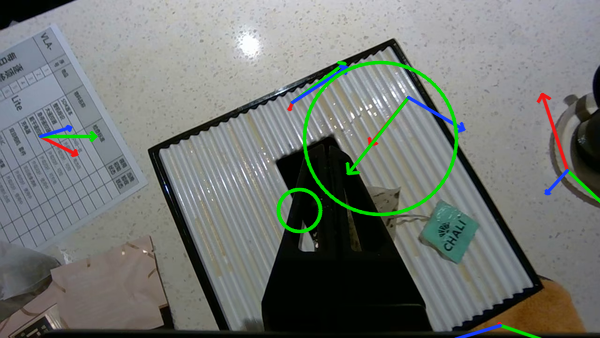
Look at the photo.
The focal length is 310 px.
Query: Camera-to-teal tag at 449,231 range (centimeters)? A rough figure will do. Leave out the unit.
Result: 13
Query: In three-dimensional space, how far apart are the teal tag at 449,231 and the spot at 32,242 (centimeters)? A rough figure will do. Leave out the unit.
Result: 35
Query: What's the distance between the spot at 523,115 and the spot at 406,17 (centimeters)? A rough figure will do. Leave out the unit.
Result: 15
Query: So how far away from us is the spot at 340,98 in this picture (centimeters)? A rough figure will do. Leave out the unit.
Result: 15
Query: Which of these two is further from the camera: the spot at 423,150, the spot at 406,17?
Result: spot at 406,17
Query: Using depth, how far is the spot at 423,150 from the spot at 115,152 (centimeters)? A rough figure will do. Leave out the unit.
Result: 29
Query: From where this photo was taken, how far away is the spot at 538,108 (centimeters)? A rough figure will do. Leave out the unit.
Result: 30
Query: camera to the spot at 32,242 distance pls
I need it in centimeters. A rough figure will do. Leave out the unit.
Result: 28
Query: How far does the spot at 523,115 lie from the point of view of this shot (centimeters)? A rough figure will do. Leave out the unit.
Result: 30
